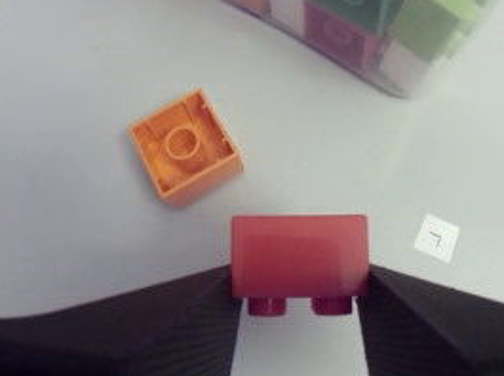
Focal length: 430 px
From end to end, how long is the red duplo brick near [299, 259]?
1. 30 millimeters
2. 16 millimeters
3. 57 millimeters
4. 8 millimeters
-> 1
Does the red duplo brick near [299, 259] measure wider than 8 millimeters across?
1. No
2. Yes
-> 2
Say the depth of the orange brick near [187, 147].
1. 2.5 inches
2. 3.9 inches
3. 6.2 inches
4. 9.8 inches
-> 3
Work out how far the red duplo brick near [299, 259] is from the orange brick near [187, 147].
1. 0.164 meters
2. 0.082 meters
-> 2
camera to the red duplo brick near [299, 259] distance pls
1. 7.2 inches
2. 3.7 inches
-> 2
